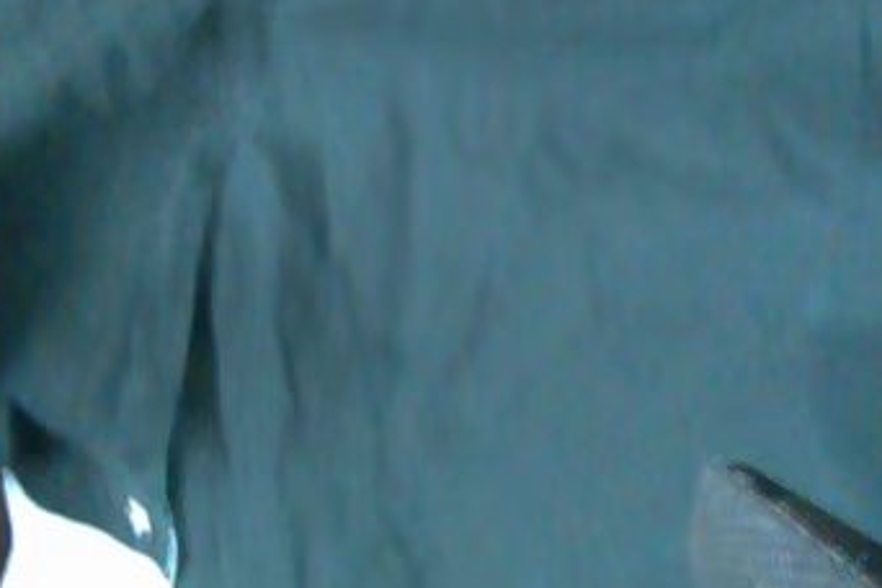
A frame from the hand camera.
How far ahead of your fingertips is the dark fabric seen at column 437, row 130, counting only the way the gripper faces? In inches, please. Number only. 7.3
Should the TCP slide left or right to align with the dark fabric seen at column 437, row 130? right
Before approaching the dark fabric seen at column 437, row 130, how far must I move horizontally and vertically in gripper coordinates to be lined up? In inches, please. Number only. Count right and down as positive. [0.8, 0.9]
